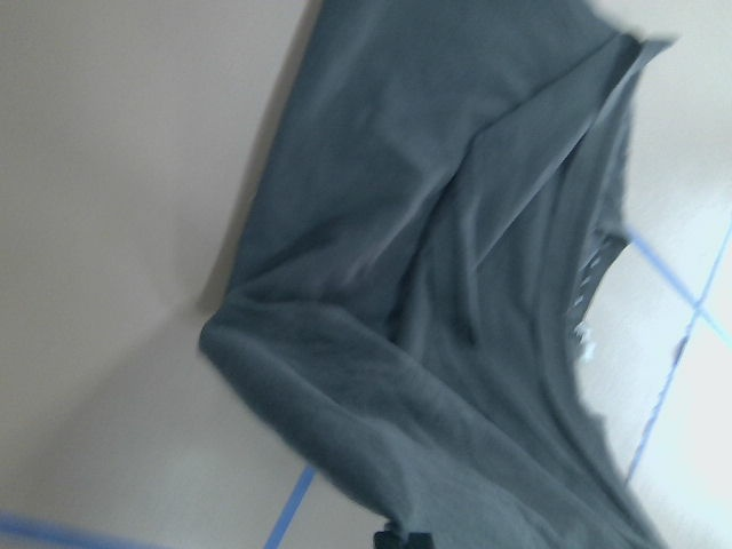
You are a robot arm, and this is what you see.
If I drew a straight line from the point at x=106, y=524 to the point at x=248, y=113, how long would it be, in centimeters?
24.8 centimeters or so.
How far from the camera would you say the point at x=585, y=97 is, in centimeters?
Roughly 43.1 centimeters from the viewpoint.
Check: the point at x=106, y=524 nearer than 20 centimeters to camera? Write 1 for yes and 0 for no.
0
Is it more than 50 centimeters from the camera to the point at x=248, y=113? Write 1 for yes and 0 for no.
0
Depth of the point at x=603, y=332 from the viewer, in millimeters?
I'd estimate 511 millimeters.
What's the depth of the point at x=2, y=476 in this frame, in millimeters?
Looks like 270 millimeters.
